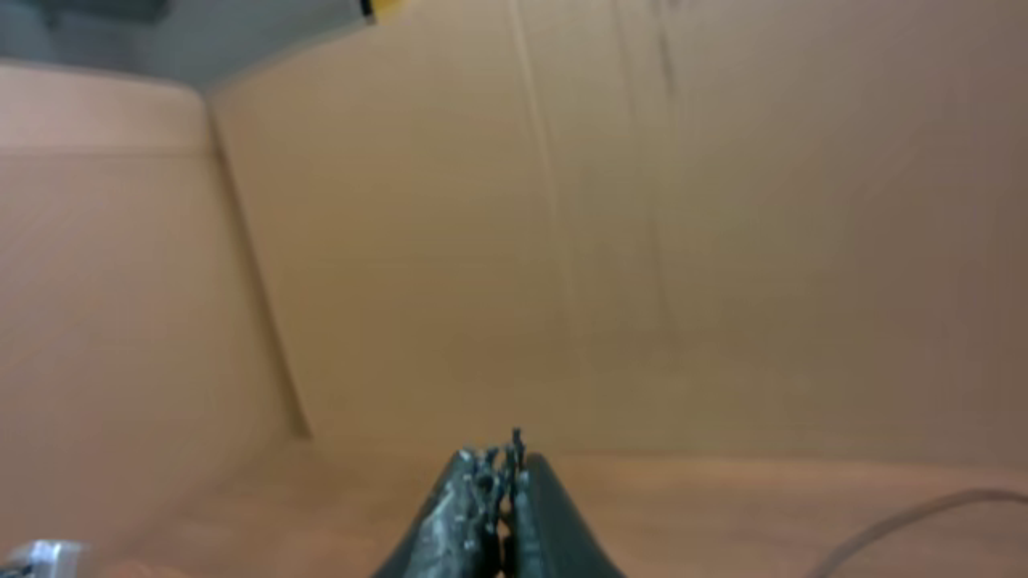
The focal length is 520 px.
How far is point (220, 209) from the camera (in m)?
1.120
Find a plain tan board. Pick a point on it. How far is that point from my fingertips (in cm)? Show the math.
Where the fingertips would meet: pixel (508, 477), depth ≈ 9.5 cm
Plain tan board: pixel (145, 382), depth ≈ 94.2 cm
Forward = object depth - fingertip depth = 94.2 - 9.5 = 84.7 cm
Right of the fingertips ≈ -66.4 cm
Down from the fingertips ≈ 14.2 cm
Distance = √(forward² + right² + down²) = √(84.7² + (-66.4)² + 14.2²) = 108.6 cm
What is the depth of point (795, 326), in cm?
66.8
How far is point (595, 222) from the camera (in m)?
0.753
